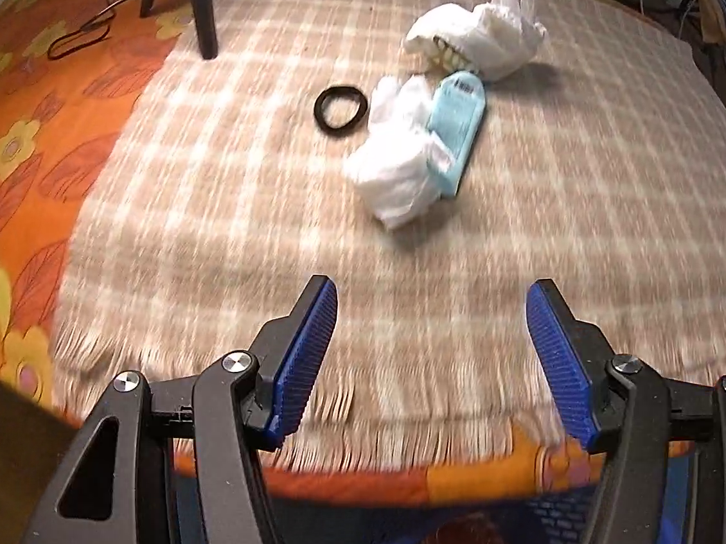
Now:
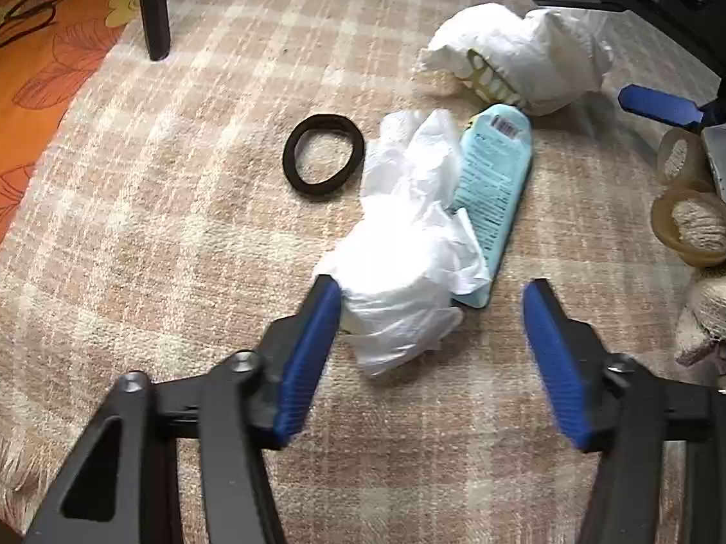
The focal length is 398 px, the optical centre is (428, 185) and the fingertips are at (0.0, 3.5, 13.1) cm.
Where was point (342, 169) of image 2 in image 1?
[354, 117]
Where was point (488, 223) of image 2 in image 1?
[453, 145]
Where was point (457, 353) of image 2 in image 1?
[437, 222]
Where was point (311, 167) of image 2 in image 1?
[333, 117]
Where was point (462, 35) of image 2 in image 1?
[428, 27]
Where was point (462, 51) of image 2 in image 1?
[429, 37]
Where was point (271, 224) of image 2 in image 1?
[308, 151]
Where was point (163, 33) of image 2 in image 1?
[213, 41]
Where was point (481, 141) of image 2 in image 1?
[447, 96]
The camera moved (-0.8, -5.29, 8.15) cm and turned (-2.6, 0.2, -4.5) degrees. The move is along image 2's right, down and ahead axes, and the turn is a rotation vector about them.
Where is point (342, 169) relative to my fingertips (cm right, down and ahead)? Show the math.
Same point in image 1: (354, 117)
Lens distortion: small
With the camera's turn undone = (354, 117) rotated by (2.6, -0.2, 4.5) degrees = (358, 92)
Disparity in y = 92 - 169 = -77 px
Pixels from centre = 92 - 185 = -93 px
Depth = (focal length * move down - pixels from centre * move ahead) / disparity = (398 * (-5.29) - (-93) * 8.15) / (-77) = (-2105.42 - (-757.95)) / (-77) = -1347.47 / (-77) = 17.5 cm
Right of the camera = (x - centre x) * depth / focal length = (342 - 428) * 17.5 / 398 = -3.8 cm
Down from the camera = (y - centre y) * depth / focal length = (169 - 185) * 17.5 / 398 = -0.7 cm
Offset = (right, down, depth) - fingertips = (-3.8, -0.7, 17.5) - (0.0, 3.5, 13.1) = (-3.8, -4.2, 4.4) cm
Would closing now pinch that exact spot? no
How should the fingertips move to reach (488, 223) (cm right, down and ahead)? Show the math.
Same point in image 1: (453, 145)
Lens distortion: small
With the camera's turn undone = (453, 145) rotated by (2.6, -0.2, 4.5) degrees = (456, 129)
Disparity in y = 129 - 223 = -94 px
Pixels from centre = 129 - 185 = -56 px
Depth = (focal length * move down - pixels from centre * move ahead) / disparity = (398 * (-5.29) - (-56) * 8.15) / (-94) = (-2105.42 - (-456.4)) / (-94) = -1649.02 / (-94) = 17.5 cm
Right of the camera = (x - centre x) * depth / focal length = (488 - 428) * 17.5 / 398 = 2.6 cm
Down from the camera = (y - centre y) * depth / focal length = (223 - 185) * 17.5 / 398 = 1.7 cm
Offset = (right, down, depth) - fingertips = (2.6, 1.7, 17.5) - (0.0, 3.5, 13.1) = (2.6, -1.8, 4.4) cm
Would closing now pinch that exact spot? no
